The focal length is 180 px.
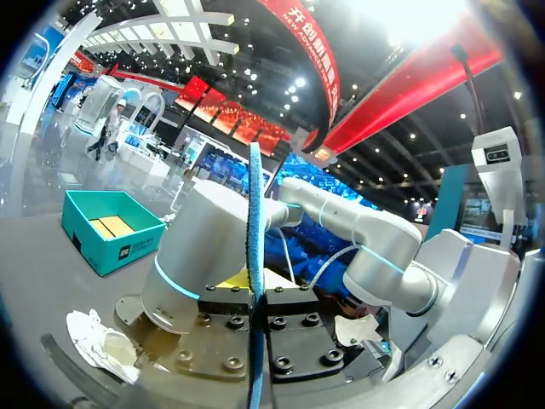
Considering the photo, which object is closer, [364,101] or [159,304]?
[159,304]

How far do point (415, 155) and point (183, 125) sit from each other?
8.474 meters

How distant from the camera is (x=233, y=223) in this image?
0.541 ft

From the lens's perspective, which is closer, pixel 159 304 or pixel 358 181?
pixel 159 304

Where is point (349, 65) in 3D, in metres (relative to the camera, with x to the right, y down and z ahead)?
(2.192, -3.654, 3.321)

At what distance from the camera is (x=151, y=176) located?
4.459 metres

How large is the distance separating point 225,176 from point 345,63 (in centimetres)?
543.6

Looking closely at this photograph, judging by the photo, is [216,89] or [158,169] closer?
[158,169]

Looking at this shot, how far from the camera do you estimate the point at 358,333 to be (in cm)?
141.2

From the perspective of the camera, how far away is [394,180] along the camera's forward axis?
622.7 centimetres

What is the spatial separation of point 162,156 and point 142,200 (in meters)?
2.834

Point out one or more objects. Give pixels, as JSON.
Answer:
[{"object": "blue insole", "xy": [254, 221]}]

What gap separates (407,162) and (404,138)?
1137 mm

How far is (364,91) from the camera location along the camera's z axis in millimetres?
3841

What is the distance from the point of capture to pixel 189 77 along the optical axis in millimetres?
5779

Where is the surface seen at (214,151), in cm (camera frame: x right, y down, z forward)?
(-194.8, -196.2, 634.4)

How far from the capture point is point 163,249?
0.554 ft

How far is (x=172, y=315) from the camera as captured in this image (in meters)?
0.155
